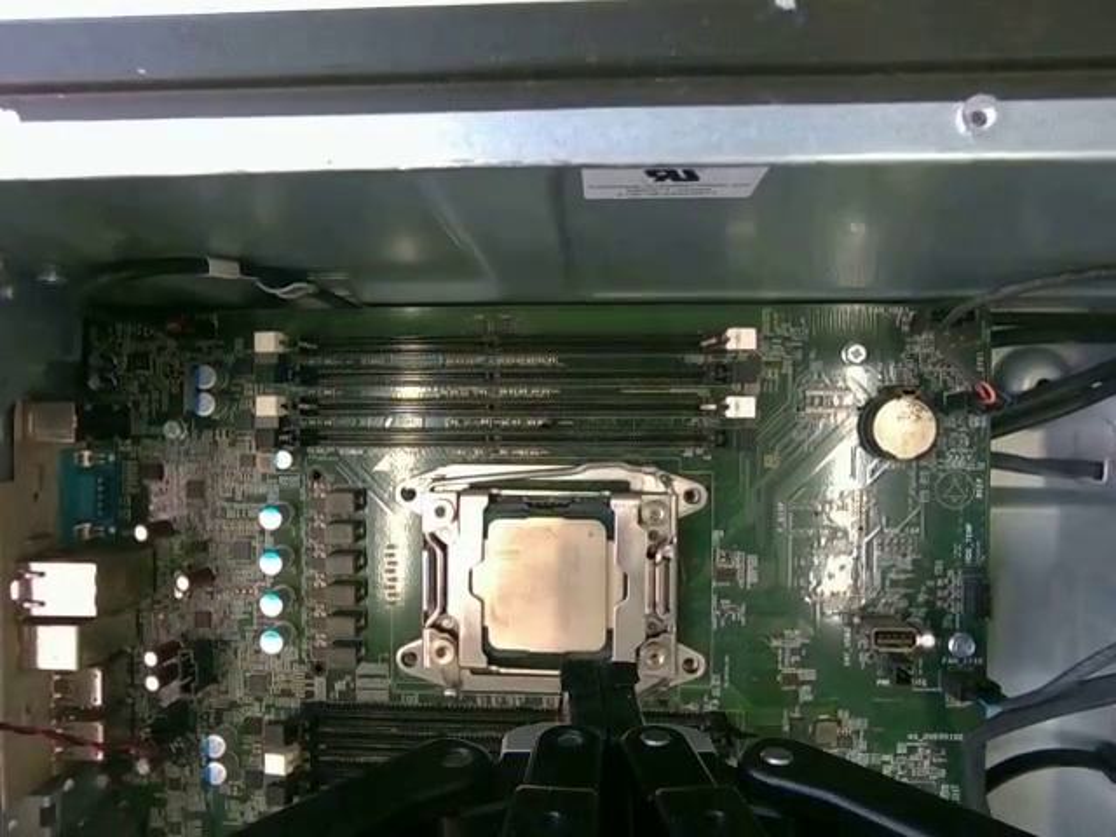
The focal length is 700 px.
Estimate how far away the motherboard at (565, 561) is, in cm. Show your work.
Real span ≈ 28.2 cm
Endpoints: (141, 575), (985, 549)
Span in the image = √((985 − 141)² + (575 − 549)²) = 844 px
Depth = focal length × real span / span in the image = 700 × 28.2 / 844 = 23.4 cm
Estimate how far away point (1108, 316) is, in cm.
23.3
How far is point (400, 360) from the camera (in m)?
0.231
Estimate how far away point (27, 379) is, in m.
0.187
